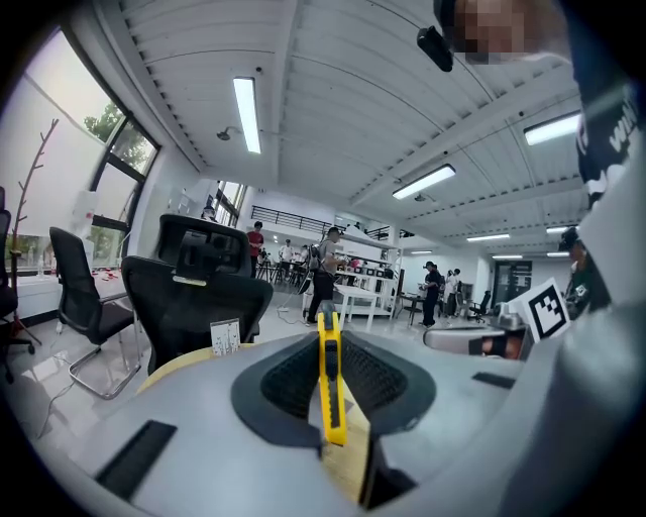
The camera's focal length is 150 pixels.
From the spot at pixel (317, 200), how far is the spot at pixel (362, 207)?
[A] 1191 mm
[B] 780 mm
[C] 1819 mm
A

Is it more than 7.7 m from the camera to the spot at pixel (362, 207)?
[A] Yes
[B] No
B

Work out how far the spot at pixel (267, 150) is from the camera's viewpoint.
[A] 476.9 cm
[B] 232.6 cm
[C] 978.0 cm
B

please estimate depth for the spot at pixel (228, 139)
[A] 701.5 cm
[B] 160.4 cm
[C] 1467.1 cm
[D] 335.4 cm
B

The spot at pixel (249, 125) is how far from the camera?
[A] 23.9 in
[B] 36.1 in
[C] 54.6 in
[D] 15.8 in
C

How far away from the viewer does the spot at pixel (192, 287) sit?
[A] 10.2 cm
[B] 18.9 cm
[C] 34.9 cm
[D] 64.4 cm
C

